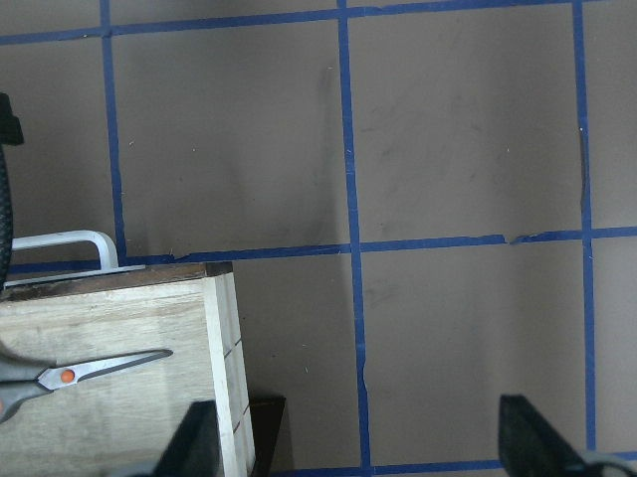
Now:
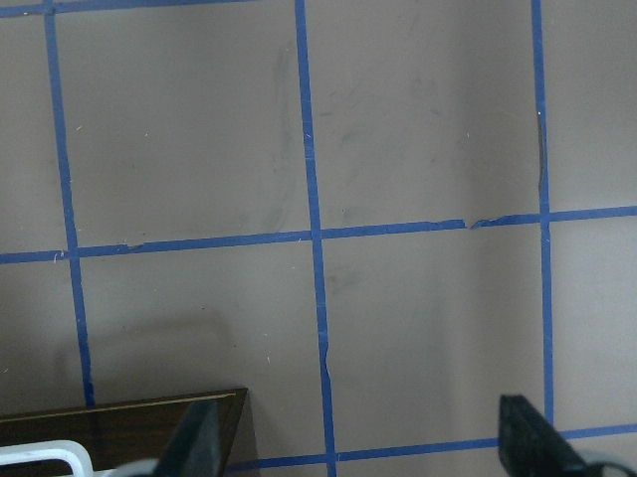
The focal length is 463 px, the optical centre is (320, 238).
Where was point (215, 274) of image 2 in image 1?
[256, 285]
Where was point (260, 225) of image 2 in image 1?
[300, 237]
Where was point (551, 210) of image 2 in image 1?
[594, 226]
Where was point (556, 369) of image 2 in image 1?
[599, 388]
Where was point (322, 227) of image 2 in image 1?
[362, 240]
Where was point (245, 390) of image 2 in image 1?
[283, 399]
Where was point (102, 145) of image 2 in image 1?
[152, 160]
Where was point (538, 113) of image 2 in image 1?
[581, 129]
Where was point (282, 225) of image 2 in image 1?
[322, 238]
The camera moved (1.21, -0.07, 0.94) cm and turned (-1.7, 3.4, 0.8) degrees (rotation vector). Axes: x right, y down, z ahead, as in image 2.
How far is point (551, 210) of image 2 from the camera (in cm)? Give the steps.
Same point in image 1: (594, 226)
Lens distortion: small
Without the rotation = (594, 226) rotated by (1.7, -3.4, -0.8) degrees = (558, 209)
Shift in x = 558 - 551 = 7 px, too small to triangulate
Depth by eye: about 48.5 cm
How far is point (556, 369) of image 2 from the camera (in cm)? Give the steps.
Same point in image 1: (599, 388)
Lens distortion: small
Without the rotation = (599, 388) rotated by (1.7, -3.4, -0.8) degrees = (562, 365)
Shift in x = 562 - 556 = 6 px, too small to triangulate
Depth by eye: about 49.9 cm
